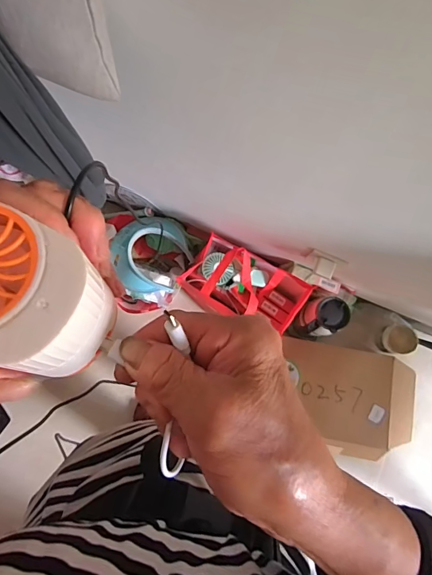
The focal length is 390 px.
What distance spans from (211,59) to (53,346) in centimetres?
79.3

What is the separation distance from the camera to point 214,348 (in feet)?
0.56

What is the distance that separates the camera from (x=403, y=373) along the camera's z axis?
1.19 metres

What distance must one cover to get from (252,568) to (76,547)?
0.316 ft

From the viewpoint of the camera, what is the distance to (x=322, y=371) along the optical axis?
46.86 inches

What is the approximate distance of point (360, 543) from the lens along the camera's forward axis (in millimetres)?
170

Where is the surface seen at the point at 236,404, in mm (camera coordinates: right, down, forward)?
(7, 44, 153)

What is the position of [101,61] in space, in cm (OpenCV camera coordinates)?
(-12.6, -24.9, 40.4)

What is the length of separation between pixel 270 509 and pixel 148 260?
1.11 meters

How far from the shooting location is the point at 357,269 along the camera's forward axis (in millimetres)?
1278

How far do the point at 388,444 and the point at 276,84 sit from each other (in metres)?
1.01

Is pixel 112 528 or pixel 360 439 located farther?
pixel 360 439

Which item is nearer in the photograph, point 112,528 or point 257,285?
point 112,528

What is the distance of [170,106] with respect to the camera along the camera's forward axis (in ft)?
2.65

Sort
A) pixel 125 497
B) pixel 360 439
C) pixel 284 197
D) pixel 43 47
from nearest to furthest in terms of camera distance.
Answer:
1. pixel 125 497
2. pixel 43 47
3. pixel 284 197
4. pixel 360 439

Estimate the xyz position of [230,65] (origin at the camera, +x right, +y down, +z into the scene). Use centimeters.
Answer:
(3.1, -46.0, 77.5)

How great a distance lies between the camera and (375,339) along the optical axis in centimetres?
125.4

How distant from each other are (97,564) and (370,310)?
3.843 ft

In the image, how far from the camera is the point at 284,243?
1.04 metres

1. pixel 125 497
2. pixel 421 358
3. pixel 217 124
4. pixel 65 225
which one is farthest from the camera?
pixel 421 358

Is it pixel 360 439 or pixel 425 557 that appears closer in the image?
pixel 425 557

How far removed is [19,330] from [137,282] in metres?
0.99

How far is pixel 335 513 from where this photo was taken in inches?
6.48
